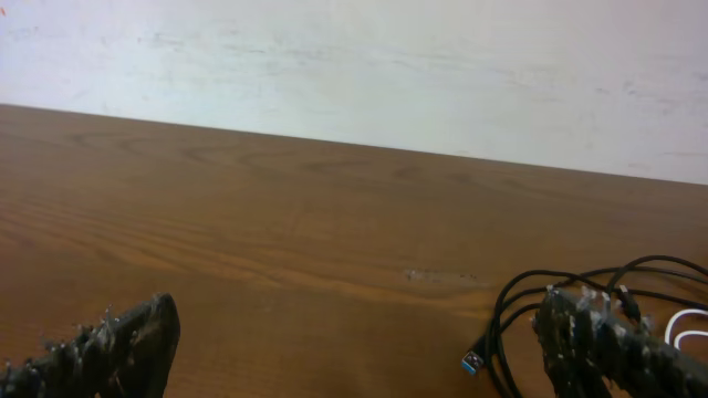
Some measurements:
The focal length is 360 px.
From this vantage point, how far off is the spot at pixel (347, 302)?
Options: 60.5 cm | 9.0 cm | 17.0 cm | 32.1 cm
32.1 cm

Range to the blue-tipped plug @ (470, 363)?
Options: 27.3 cm | 13.7 cm
27.3 cm

Report the point-to-point distance between the spot at pixel (347, 302) and the blue-tipped plug @ (470, 363).
Options: 11.1 cm | 21.5 cm
11.1 cm

Out of the spot at pixel (291, 224) and the spot at pixel (509, 357), which is closer in?
Options: the spot at pixel (291, 224) | the spot at pixel (509, 357)
the spot at pixel (509, 357)

Tell me the distance from the viewpoint to the spot at pixel (253, 113).
Options: 62.9 cm | 40.9 cm
62.9 cm

